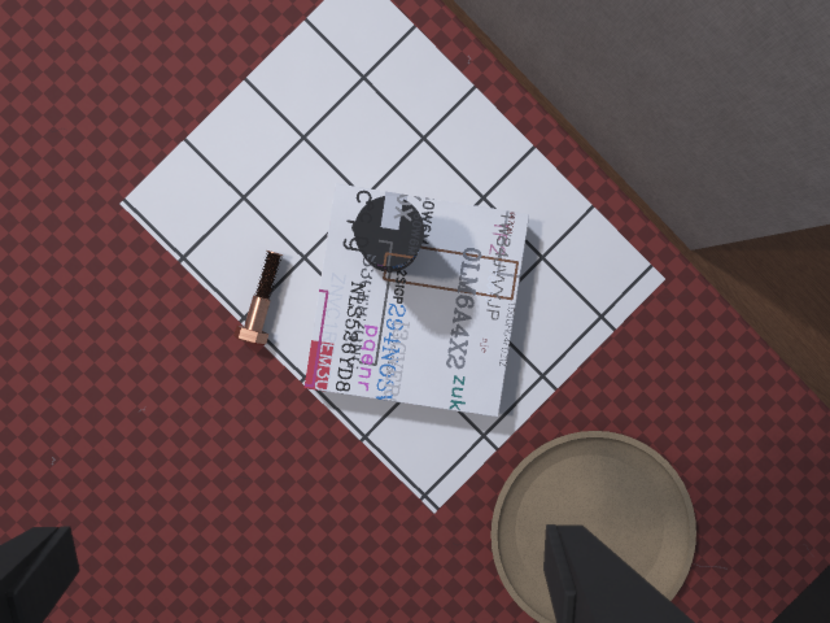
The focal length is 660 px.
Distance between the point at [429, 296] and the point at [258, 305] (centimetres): 11.0 centimetres
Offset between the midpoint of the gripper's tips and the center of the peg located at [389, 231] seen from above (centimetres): 8.1 centimetres
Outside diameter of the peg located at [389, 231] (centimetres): 3.7 centimetres
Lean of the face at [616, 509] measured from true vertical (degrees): 90°
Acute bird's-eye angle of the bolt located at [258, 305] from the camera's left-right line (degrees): 74°
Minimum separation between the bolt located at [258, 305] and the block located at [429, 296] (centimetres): 2.8 centimetres
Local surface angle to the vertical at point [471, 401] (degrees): 90°
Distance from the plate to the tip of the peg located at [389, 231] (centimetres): 6.3 centimetres
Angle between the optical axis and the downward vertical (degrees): 2°
